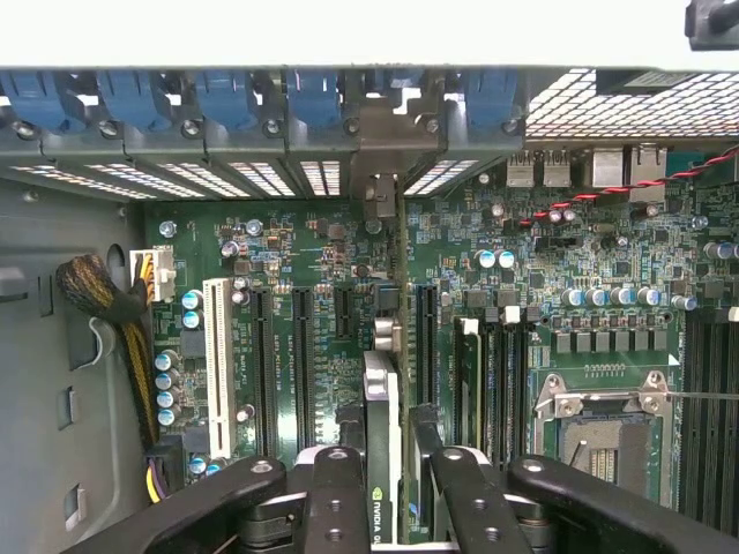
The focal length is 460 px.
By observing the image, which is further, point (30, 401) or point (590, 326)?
point (590, 326)

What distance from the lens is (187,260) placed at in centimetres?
22.2

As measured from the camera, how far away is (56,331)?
16.1 centimetres

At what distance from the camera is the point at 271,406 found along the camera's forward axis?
0.749ft

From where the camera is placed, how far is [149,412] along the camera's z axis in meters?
0.218

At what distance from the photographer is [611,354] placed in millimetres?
237

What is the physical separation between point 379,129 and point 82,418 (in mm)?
159

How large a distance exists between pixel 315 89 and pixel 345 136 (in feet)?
0.057

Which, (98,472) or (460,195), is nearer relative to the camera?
(98,472)

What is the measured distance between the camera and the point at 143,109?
0.101 m

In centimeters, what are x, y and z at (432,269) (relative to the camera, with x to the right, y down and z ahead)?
(3.2, -0.7, 22.9)

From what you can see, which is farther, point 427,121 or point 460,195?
point 460,195

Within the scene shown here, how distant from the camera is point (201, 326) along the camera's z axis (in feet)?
0.725

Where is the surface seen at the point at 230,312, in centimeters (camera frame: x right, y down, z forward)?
(-6.7, 1.4, 22.1)

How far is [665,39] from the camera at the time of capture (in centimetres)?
7.8

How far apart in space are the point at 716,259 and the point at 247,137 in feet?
0.813

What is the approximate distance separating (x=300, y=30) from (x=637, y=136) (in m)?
0.173
